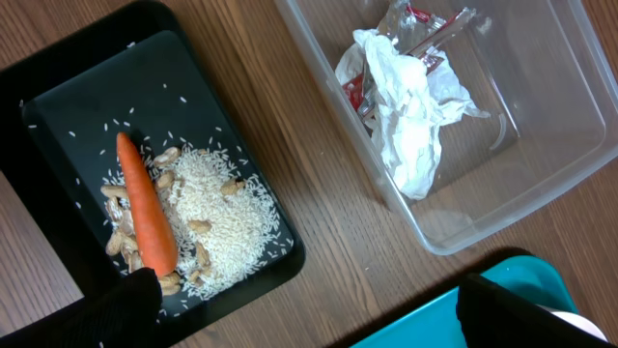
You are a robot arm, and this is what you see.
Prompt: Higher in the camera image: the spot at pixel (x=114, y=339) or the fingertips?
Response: the fingertips

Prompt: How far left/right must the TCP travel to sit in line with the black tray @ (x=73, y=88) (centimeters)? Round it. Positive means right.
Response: -22

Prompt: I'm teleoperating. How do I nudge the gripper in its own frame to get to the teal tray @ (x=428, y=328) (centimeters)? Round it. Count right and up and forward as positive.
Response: (+13, -22, +16)

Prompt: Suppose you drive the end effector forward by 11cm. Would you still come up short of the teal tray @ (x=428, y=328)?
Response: yes

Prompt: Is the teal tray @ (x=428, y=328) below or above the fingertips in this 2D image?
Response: below

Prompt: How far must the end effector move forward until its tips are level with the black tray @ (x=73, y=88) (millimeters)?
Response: 226

